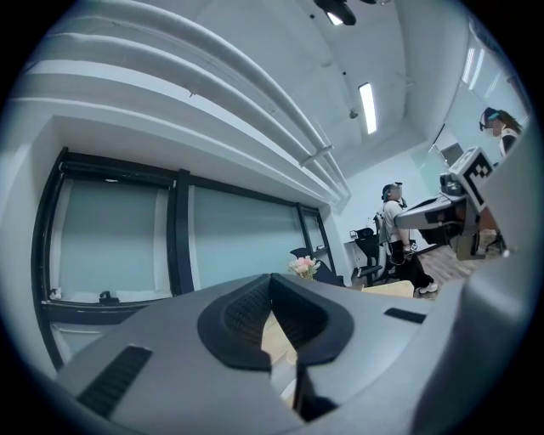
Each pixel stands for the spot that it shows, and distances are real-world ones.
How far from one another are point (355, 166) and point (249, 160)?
3.468m

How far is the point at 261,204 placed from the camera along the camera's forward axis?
1502mm

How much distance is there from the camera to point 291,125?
1.999 meters

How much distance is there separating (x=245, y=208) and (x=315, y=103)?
223.8cm

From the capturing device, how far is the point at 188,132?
0.664m

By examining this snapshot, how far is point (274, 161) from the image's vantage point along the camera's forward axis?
4.260ft

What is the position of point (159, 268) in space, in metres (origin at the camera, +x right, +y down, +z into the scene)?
(-0.664, 0.323, 0.588)

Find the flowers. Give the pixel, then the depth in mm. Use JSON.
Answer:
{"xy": [303, 266], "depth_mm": 663}

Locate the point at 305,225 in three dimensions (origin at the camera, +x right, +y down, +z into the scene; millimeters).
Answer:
(544, 166, 1950)

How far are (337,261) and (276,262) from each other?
1650 mm

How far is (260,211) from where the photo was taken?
1.448m

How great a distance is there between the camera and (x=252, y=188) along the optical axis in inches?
52.10

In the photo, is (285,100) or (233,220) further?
(233,220)

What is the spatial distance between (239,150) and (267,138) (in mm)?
261

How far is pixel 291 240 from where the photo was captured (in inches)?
67.43

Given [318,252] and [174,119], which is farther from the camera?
[318,252]

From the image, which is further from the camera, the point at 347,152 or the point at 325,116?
the point at 347,152

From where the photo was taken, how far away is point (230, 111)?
661 mm
